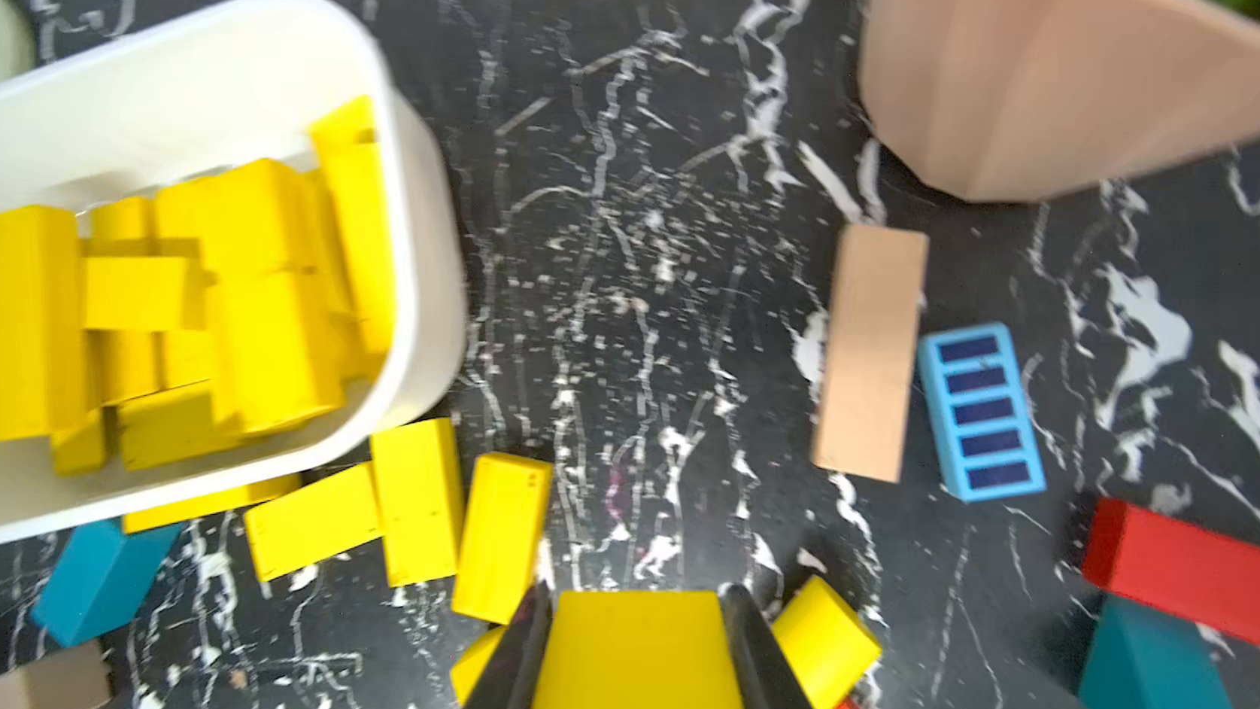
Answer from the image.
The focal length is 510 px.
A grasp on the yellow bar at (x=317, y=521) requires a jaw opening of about 2.9 centimeters.
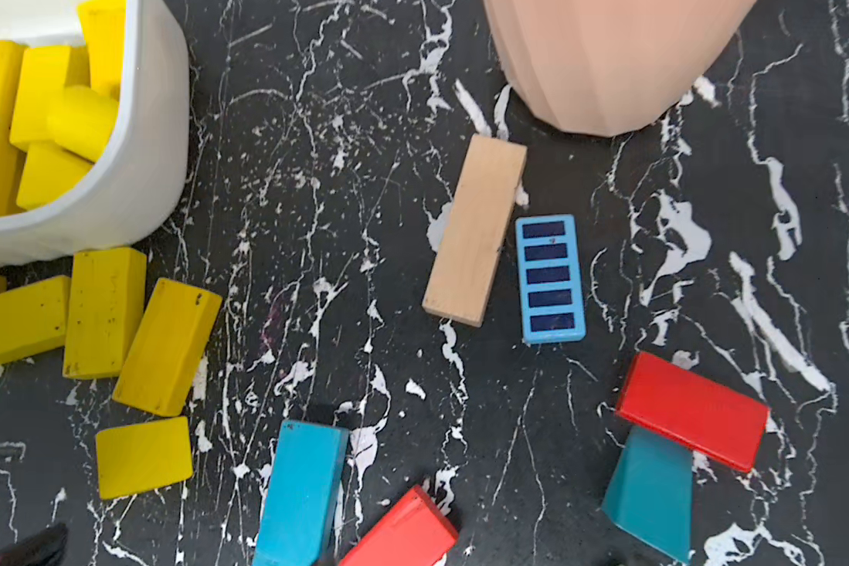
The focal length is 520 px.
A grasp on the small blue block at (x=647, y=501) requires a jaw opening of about 3.4 centimeters.
